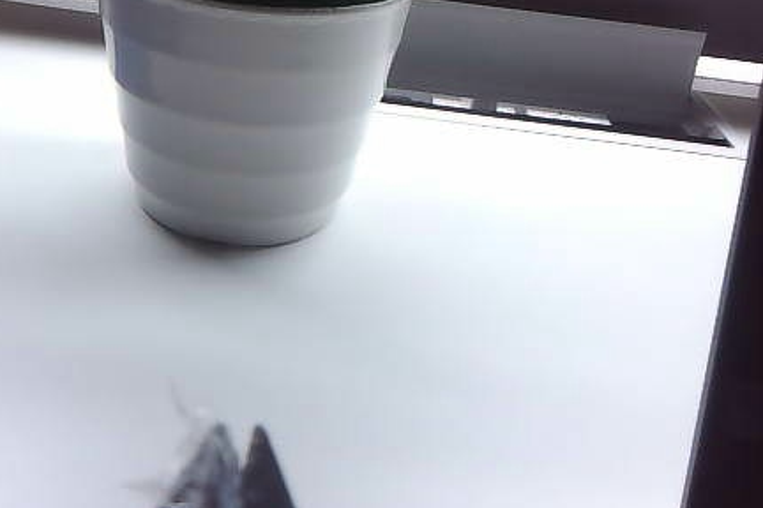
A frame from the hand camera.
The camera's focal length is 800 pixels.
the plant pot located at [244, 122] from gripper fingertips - 26.5 centimetres
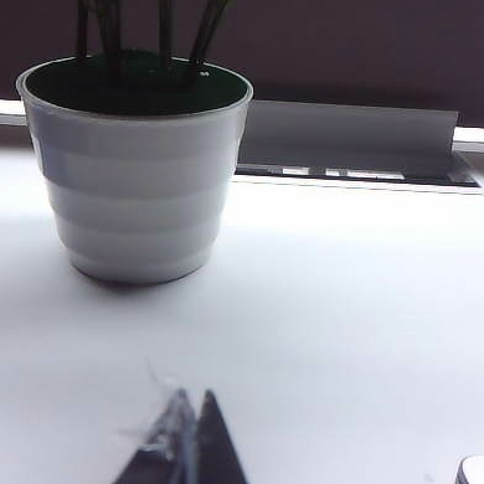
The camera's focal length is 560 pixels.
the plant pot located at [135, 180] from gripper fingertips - 26.5 centimetres
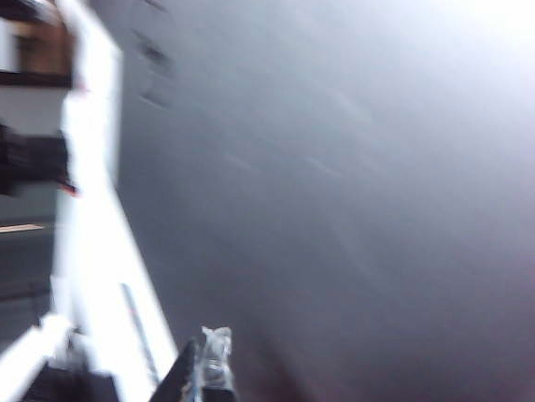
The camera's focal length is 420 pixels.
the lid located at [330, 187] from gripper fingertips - 5.8 centimetres
